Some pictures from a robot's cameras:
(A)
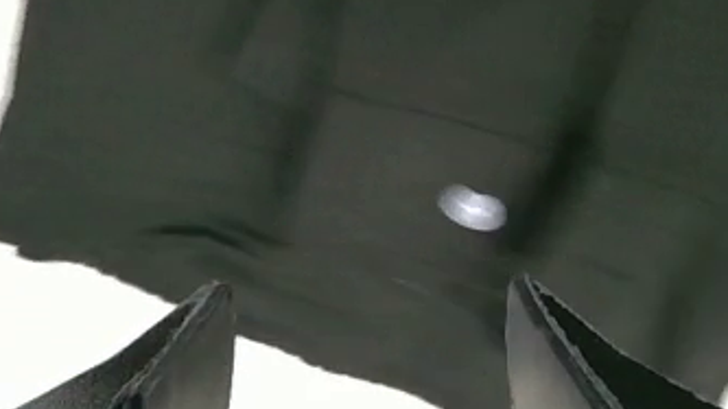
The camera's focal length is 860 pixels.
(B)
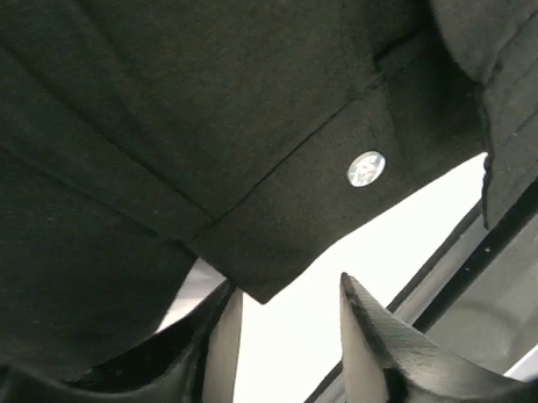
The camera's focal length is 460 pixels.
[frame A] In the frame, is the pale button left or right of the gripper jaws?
right
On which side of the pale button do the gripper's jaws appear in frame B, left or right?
left
